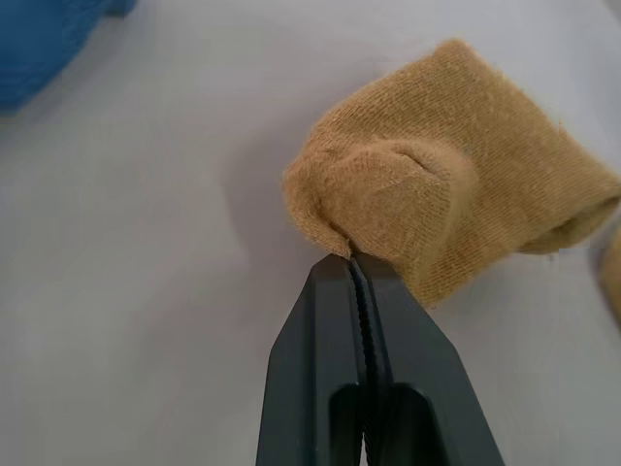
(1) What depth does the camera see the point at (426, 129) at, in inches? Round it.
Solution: 5 in.
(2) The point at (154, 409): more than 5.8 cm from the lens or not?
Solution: Yes.
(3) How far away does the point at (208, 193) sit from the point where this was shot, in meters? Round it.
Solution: 0.12 m.
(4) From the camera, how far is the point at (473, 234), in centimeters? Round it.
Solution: 12 cm.
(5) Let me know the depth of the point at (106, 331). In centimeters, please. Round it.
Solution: 9 cm.
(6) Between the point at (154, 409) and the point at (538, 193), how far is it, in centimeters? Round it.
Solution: 13 cm.
